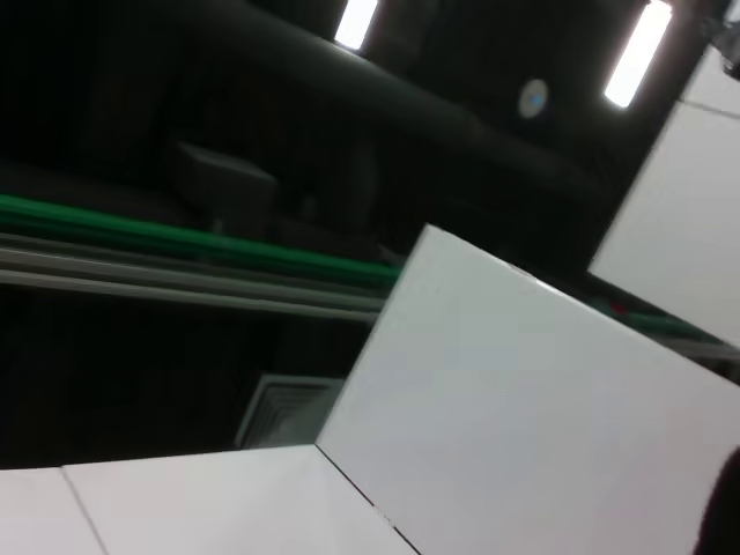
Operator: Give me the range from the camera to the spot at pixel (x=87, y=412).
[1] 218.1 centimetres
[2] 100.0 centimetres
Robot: 1
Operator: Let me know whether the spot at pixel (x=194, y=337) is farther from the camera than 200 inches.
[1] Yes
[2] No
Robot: 2
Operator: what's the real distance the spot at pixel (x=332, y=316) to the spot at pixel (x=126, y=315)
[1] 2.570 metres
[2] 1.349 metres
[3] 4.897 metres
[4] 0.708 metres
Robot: 4
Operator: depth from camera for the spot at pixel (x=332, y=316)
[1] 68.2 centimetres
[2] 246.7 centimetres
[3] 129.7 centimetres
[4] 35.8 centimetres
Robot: 2
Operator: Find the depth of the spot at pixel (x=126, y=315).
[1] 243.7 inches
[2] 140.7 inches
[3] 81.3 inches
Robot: 3
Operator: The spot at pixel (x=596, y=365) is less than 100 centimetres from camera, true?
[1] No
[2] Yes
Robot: 2
